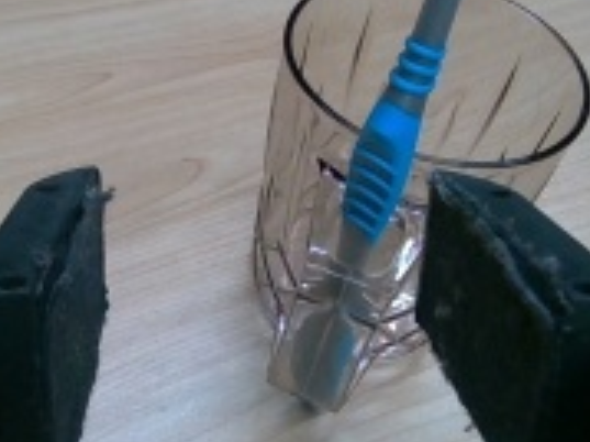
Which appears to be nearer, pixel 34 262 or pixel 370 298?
pixel 34 262

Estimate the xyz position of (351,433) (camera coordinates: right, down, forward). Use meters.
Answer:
(0.016, 0.065, 0.227)

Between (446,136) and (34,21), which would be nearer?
(446,136)

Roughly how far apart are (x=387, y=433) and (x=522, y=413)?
0.514 ft

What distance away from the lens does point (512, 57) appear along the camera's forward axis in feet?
0.70

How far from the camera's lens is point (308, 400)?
0.683 feet

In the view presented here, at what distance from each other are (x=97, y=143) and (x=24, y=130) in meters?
0.03

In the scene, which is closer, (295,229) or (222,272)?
(295,229)

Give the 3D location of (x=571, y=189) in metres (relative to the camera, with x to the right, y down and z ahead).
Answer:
(0.113, -0.013, 0.313)

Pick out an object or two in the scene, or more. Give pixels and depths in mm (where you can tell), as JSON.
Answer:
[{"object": "tumbler", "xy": [433, 103]}, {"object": "toothbrush", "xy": [387, 140], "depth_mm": 147}]

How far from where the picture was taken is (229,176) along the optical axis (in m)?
0.28

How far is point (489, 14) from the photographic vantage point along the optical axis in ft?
0.69

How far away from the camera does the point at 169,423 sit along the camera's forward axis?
0.22m

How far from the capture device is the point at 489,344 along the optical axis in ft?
0.29

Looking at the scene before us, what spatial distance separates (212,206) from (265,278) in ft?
0.16

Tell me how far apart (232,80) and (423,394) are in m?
0.16

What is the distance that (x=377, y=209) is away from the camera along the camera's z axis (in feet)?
0.53

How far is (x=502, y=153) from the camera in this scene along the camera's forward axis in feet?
0.74
